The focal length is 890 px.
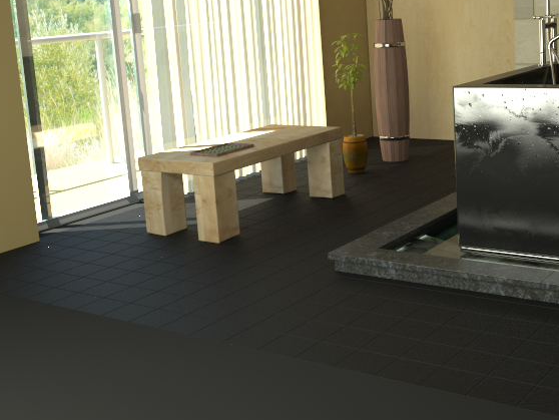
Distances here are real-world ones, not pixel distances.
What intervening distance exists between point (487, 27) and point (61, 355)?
435cm

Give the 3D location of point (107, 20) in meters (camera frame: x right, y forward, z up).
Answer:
(-0.99, 5.15, 1.09)

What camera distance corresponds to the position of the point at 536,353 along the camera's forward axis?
282 centimetres

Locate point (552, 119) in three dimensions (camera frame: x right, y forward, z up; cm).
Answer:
(109, 346, 36)

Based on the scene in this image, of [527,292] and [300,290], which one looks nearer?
[527,292]

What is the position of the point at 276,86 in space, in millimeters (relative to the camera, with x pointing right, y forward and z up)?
(-17, 6125, 853)

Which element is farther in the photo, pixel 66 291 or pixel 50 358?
pixel 66 291

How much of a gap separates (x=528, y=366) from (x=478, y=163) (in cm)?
119

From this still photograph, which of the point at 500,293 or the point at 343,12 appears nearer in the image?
the point at 500,293

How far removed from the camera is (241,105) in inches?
230

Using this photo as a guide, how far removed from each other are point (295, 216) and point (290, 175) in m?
0.61

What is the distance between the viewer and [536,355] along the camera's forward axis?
9.20 ft

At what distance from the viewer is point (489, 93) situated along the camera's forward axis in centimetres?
360

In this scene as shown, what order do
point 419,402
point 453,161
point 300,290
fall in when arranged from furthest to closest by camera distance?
point 453,161, point 300,290, point 419,402

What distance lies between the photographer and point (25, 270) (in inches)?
166

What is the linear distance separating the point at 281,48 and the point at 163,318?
3.09 m

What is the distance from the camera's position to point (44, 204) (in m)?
4.94

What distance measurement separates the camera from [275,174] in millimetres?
5351

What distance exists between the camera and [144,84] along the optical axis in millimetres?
5452

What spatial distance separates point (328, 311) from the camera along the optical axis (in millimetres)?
3353

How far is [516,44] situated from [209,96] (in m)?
2.13

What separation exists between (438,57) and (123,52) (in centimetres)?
258

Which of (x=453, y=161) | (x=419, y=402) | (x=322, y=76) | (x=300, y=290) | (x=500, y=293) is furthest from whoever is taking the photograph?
(x=322, y=76)
